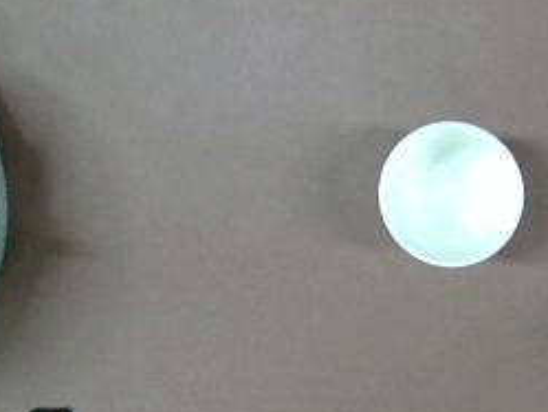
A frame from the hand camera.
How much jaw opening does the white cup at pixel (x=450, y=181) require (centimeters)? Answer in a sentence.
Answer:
To fit around the white cup at pixel (x=450, y=181), the fingers should spread 7.7 cm.
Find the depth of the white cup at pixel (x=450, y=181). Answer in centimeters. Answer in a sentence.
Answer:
The depth of the white cup at pixel (x=450, y=181) is 47.5 cm.
